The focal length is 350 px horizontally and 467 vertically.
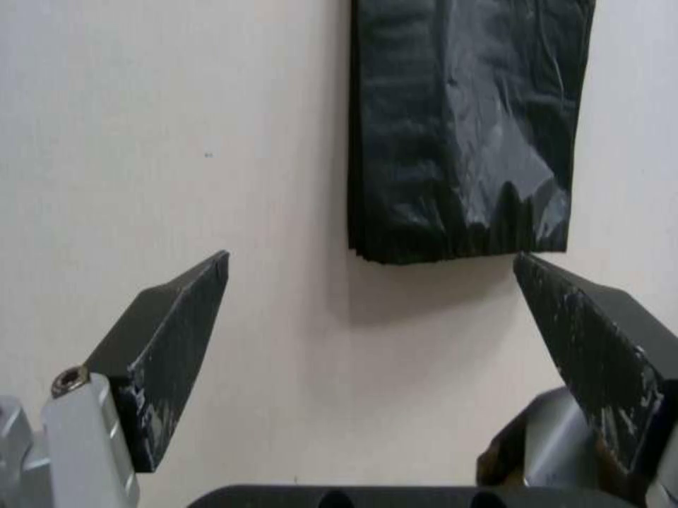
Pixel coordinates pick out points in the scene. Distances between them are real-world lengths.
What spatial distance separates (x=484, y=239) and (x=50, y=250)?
43.2cm

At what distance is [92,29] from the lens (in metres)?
0.307

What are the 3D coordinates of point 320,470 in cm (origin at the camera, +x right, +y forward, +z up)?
(-2.2, 45.0, -21.2)

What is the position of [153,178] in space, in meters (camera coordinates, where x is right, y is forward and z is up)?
(-0.183, 0.339, 0.058)

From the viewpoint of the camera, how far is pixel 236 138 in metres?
0.351

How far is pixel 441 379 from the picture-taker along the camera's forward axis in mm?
478

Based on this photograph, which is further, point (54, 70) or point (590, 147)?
point (590, 147)

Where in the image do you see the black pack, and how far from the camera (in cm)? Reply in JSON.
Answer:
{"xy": [466, 128], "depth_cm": 34.8}

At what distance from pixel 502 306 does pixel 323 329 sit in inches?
10.33

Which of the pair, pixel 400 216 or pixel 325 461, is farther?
pixel 325 461

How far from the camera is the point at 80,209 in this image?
328 mm

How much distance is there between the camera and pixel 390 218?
338mm

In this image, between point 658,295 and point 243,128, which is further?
point 658,295

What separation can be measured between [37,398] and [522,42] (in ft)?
1.923

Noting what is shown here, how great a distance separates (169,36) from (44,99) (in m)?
0.118

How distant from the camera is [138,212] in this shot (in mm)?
340

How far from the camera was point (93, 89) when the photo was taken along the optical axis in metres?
0.315

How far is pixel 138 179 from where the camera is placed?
0.335 m
